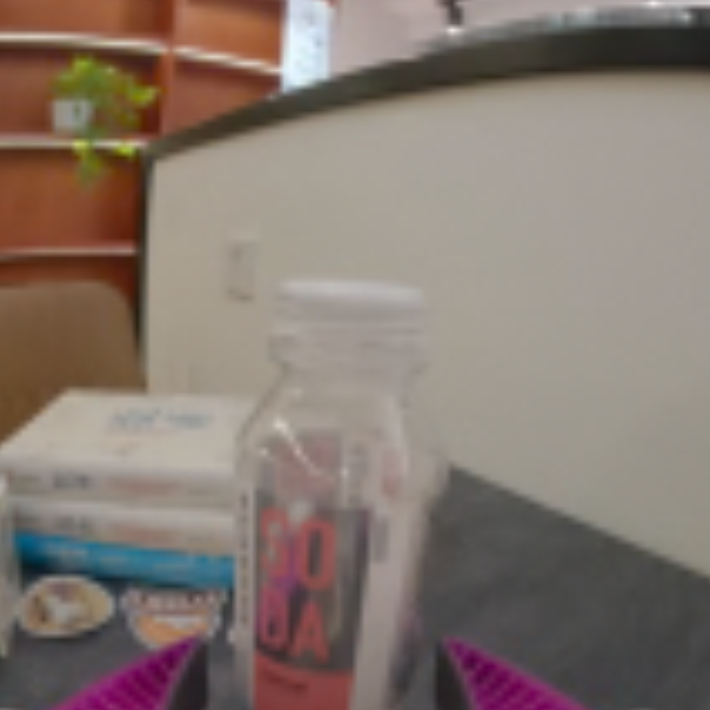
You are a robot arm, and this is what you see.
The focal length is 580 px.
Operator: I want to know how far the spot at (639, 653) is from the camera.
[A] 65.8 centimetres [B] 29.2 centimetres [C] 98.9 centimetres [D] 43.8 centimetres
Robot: B
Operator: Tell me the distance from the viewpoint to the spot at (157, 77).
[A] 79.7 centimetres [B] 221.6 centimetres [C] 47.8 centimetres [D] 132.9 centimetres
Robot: B
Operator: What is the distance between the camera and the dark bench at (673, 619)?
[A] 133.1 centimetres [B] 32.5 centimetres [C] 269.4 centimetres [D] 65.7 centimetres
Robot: B
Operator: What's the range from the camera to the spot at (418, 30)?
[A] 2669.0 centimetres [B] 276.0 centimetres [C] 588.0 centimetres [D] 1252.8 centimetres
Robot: B
